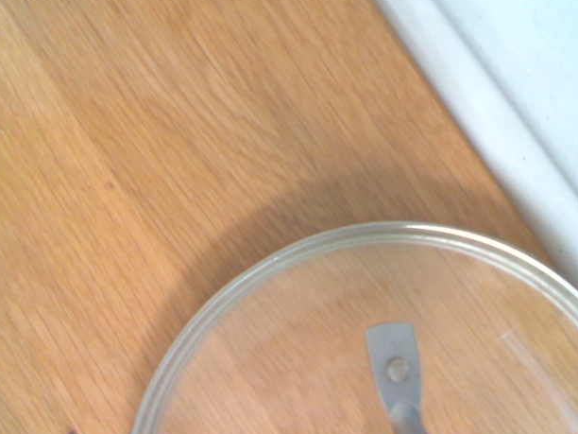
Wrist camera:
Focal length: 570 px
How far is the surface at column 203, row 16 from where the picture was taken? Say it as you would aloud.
Nineteen centimetres.
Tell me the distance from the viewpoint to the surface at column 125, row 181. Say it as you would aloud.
Eighteen centimetres.
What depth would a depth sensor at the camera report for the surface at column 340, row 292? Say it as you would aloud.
Eighteen centimetres.
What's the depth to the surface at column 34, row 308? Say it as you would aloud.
Eighteen centimetres.
